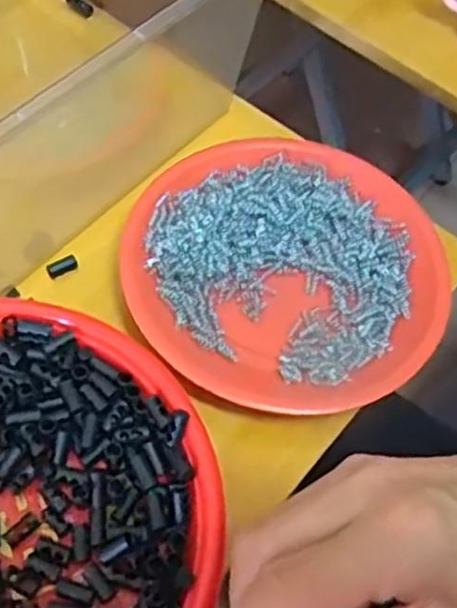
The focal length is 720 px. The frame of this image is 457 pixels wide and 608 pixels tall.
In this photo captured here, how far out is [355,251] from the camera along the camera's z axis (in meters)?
0.465

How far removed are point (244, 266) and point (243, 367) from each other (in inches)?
2.69

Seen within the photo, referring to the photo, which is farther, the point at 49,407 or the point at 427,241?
the point at 427,241

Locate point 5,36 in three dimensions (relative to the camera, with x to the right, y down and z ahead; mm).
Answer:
(-174, -209, 555)

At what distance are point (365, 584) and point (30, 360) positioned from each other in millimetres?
234

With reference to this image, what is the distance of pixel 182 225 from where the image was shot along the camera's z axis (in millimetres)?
450

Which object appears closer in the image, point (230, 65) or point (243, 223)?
point (243, 223)

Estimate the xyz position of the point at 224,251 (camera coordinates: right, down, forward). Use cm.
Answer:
(-0.2, -3.3, 45.2)

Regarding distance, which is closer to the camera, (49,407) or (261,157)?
(49,407)

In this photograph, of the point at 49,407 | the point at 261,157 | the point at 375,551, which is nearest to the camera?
the point at 375,551

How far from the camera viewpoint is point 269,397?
0.400m

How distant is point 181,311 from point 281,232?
0.286ft

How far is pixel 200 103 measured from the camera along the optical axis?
0.521 meters

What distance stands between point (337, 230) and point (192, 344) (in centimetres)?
12.7

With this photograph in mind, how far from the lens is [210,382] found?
397mm

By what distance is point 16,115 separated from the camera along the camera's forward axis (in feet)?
1.067

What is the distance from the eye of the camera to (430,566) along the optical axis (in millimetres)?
228

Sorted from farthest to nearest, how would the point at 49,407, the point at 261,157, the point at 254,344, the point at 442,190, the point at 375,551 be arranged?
1. the point at 442,190
2. the point at 261,157
3. the point at 254,344
4. the point at 49,407
5. the point at 375,551

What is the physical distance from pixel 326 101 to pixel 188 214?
1.734 feet

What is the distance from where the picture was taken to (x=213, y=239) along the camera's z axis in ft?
1.480

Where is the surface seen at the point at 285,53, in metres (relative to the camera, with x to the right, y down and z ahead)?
(0.069, -0.301, 0.866)

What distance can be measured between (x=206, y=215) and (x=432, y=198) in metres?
0.886

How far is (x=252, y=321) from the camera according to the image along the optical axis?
44.1 centimetres
